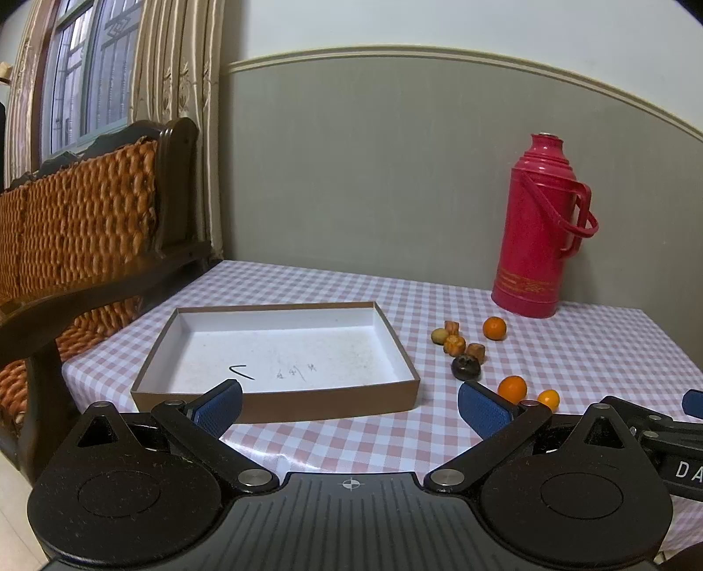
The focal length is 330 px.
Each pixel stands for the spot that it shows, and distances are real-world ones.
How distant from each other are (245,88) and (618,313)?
1128mm

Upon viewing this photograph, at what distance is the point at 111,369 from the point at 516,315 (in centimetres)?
73.4

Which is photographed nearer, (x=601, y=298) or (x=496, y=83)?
(x=496, y=83)

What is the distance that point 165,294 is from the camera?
0.682m

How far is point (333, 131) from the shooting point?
2.307ft

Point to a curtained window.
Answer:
[88,79]

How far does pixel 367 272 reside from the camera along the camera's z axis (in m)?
0.816

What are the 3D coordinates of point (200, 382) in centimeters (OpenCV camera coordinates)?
(-19.6, 10.7, 39.2)

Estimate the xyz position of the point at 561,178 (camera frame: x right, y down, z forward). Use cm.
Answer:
(39.4, -23.0, 48.4)

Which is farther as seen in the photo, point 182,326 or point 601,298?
point 601,298

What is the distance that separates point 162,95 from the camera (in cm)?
67.0

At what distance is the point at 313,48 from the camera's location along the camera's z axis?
63.0cm

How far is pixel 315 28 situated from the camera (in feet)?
2.023

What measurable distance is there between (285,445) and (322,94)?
2.429 feet

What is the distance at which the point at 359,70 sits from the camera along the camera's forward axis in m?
0.629

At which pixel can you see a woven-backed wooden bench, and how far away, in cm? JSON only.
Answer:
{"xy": [78, 228], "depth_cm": 74.2}

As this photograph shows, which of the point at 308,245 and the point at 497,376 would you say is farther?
the point at 308,245

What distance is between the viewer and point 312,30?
2.039ft

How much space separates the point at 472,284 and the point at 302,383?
52.0 cm
